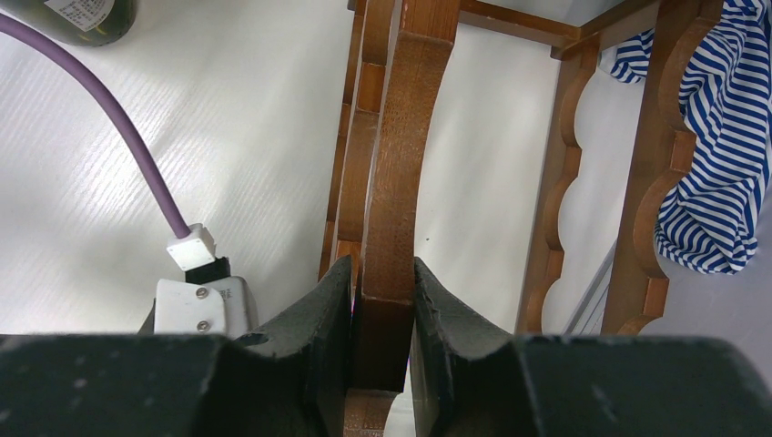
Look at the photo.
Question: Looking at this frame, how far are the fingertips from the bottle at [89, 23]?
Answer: 275 mm

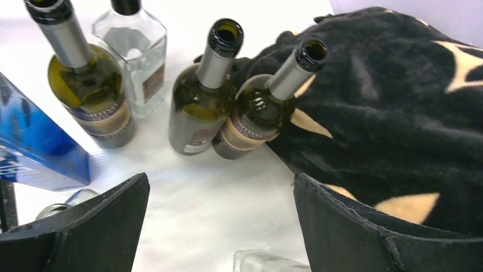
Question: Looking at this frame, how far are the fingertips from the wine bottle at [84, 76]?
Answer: 195 mm

